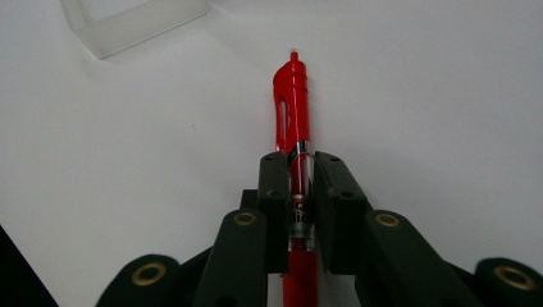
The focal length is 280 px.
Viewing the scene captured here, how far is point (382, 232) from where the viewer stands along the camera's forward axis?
6.1 cm

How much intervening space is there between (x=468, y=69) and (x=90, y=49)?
7.73 inches

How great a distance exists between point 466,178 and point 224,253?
4.24 inches

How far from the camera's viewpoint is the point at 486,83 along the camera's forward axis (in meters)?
0.13

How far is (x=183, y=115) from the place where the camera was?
0.446 ft

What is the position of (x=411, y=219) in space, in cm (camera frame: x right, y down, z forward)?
(5.5, 2.5, 10.8)

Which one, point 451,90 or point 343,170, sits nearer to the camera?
point 343,170

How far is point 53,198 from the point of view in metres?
0.12

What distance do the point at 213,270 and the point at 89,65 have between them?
157 millimetres

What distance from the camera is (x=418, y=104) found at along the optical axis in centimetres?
13.0

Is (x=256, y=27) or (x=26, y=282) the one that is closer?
(x=26, y=282)

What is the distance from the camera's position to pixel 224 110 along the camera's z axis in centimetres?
13.6

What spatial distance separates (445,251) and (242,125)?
0.10 metres

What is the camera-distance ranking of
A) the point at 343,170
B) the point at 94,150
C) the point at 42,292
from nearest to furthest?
1. the point at 343,170
2. the point at 42,292
3. the point at 94,150

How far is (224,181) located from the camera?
4.72 inches

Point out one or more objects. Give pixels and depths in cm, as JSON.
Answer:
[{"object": "pen", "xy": [292, 108], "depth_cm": 10.5}]

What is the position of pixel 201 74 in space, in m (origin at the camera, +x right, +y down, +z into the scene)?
(-0.036, -0.042, 0.147)

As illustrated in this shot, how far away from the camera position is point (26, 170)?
129 mm
